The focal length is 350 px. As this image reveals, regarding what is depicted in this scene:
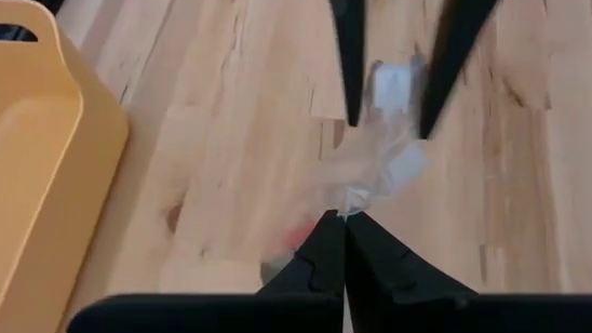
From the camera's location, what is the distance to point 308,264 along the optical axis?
69 mm

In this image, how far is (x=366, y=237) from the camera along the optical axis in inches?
3.25

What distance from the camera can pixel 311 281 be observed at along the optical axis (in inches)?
2.45

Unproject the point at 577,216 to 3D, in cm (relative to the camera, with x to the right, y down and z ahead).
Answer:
(22.6, 4.0, 27.1)

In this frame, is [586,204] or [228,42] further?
[228,42]

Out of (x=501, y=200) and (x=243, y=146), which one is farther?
(x=243, y=146)

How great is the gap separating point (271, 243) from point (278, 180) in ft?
0.188

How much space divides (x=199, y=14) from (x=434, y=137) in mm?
298

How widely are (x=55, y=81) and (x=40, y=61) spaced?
0.028 meters

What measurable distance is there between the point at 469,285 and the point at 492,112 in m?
0.156

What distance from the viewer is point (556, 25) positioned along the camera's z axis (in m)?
0.338

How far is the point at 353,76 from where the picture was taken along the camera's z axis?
5.50 inches

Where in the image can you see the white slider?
(393, 85)

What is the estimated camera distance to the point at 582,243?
0.864 ft

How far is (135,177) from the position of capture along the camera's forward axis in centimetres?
34.2

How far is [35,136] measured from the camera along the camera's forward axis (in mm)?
371

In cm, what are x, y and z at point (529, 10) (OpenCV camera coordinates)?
(24.2, -16.1, 35.0)

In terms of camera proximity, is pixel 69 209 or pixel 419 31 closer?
pixel 69 209
